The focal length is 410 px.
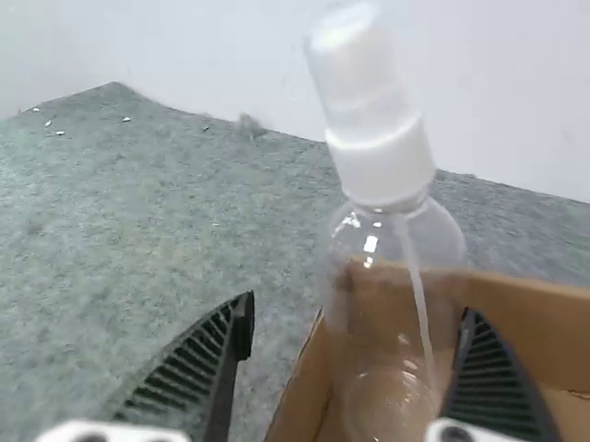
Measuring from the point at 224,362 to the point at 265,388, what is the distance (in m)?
0.10

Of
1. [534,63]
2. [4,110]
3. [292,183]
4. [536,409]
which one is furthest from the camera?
[4,110]

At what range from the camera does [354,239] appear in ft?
0.41

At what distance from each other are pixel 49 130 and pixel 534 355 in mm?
499

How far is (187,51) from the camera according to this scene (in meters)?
0.43

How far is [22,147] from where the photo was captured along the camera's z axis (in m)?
0.43

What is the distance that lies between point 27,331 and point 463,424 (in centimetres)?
23.5

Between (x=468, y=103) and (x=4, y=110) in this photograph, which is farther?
(x=4, y=110)

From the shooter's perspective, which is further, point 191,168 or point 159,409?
point 191,168

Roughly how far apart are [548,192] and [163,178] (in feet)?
0.98

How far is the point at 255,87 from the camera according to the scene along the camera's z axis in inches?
15.81

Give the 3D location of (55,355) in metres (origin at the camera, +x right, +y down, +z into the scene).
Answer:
(-0.126, 0.068, 0.211)

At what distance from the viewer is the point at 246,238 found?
10.97 inches

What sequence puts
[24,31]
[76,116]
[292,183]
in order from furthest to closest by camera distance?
1. [24,31]
2. [76,116]
3. [292,183]

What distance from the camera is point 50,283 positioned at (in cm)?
25.7

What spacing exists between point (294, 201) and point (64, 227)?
169 mm

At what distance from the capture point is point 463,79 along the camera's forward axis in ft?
0.95

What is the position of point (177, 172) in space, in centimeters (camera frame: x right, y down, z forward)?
(-11.0, -4.3, 36.1)

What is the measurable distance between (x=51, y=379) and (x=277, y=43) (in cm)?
29.7

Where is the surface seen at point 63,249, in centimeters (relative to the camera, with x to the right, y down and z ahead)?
(-16.4, 1.9, 28.4)

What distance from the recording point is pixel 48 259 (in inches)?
10.90

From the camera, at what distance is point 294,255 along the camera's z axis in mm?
261

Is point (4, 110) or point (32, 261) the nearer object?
point (32, 261)
